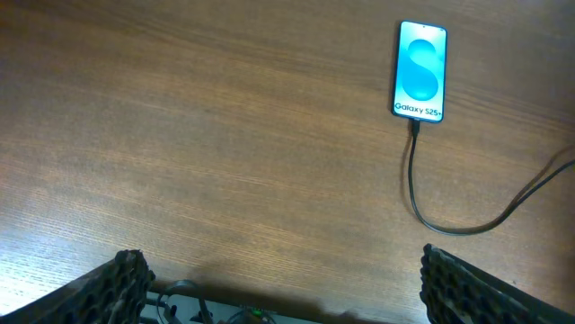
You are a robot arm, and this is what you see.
Operator: What's the actual width across the phone? Tell me briefly.
Robot: Somewhere near 7.4 centimeters.
